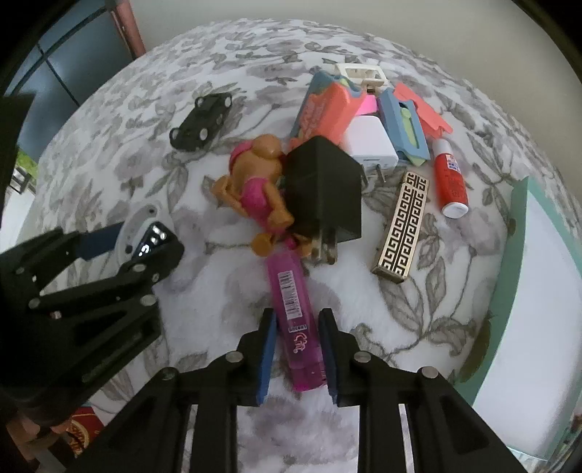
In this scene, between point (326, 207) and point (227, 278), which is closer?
point (326, 207)

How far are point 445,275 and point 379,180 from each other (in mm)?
84

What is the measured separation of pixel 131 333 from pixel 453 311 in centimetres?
18.0

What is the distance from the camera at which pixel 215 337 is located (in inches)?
4.92

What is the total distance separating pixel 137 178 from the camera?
0.17 metres

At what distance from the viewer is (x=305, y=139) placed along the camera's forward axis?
134 millimetres

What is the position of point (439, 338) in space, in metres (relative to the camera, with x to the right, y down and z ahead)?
(0.095, 0.054, 0.118)

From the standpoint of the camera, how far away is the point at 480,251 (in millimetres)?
133

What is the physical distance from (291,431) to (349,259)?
4.51 inches

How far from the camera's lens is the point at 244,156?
0.399 feet

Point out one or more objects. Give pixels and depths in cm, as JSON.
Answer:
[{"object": "pink lighter", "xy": [294, 320], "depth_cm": 11.5}, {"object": "floral cloth", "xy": [218, 87], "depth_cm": 20.1}]

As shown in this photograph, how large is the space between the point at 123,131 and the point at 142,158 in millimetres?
100

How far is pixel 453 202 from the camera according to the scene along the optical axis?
12.6 centimetres

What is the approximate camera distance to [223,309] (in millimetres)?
130

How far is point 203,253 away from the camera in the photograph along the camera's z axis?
141mm

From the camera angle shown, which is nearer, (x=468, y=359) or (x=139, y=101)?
(x=468, y=359)

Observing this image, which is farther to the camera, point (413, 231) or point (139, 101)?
point (139, 101)

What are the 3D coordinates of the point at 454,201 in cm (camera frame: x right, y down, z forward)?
(11.3, -3.9, 12.5)
